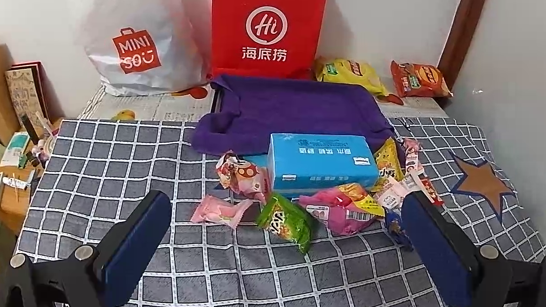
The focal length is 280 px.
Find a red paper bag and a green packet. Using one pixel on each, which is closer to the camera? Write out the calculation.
Red paper bag: at (268, 11), depth: about 52.8 cm
Green packet: at (283, 218), depth: about 31.7 cm
Depths: 31.7 < 52.8
Closer to the camera: green packet
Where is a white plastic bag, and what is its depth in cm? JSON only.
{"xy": [133, 27], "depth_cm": 45.0}
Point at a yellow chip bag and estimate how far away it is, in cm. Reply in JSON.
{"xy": [387, 161], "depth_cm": 41.7}
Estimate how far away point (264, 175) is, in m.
0.381
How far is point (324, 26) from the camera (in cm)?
67.5
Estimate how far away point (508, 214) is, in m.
0.376
